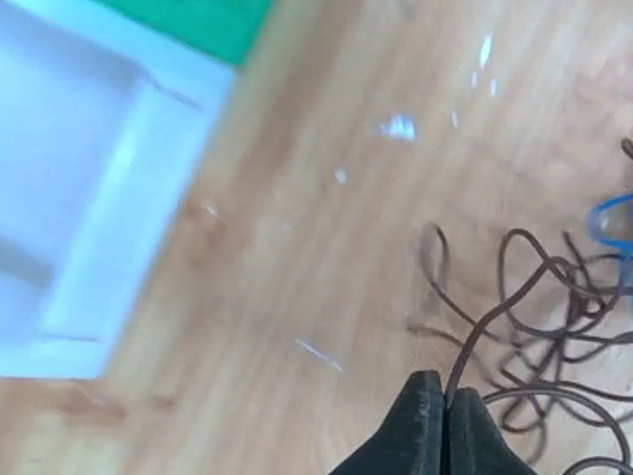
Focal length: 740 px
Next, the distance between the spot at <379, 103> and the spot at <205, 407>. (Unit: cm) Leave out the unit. 14.0
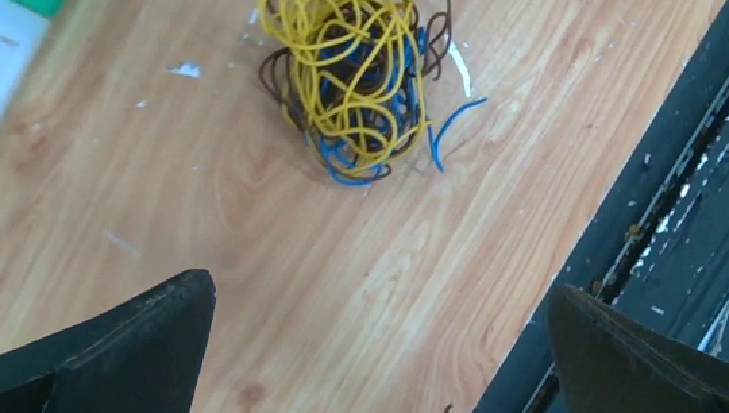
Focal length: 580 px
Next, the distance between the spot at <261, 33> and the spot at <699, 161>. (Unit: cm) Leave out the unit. 25.5
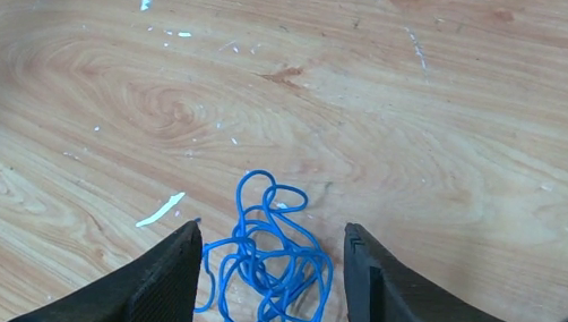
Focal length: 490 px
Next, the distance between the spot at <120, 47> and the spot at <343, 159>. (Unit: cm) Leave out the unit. 16.7
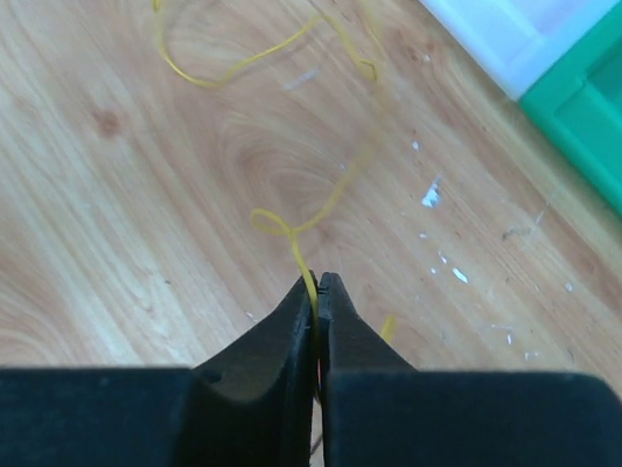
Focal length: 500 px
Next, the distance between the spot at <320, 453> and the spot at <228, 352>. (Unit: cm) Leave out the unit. 3.8
